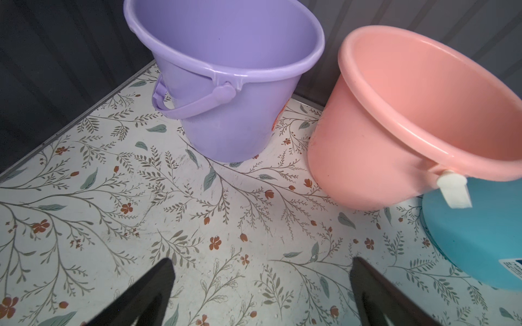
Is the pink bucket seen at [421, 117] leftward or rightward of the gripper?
right
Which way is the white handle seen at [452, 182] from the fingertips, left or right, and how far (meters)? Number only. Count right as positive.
0.153
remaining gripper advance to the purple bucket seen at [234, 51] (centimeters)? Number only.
29.0
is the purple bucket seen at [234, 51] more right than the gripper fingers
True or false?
False
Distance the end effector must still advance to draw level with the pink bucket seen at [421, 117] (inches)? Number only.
8.5
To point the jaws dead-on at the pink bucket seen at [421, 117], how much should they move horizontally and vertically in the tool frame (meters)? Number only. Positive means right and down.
[0.246, -0.020]
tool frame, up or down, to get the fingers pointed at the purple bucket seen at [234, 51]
up
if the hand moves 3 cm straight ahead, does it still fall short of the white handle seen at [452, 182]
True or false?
True
